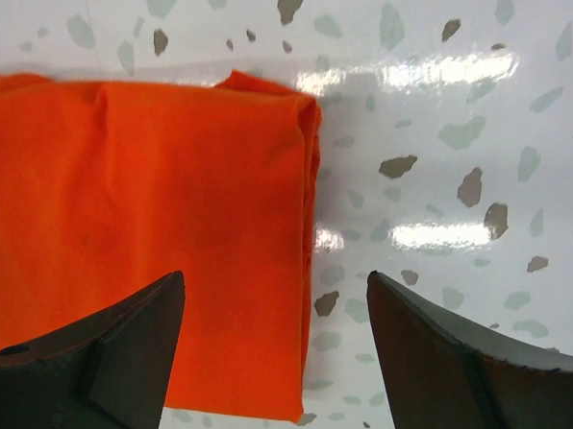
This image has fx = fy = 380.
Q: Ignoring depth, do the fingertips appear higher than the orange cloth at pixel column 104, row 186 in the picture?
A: no
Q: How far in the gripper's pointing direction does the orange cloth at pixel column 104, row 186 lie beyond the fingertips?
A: around 6.7 centimetres
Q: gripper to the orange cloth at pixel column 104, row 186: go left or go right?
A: left
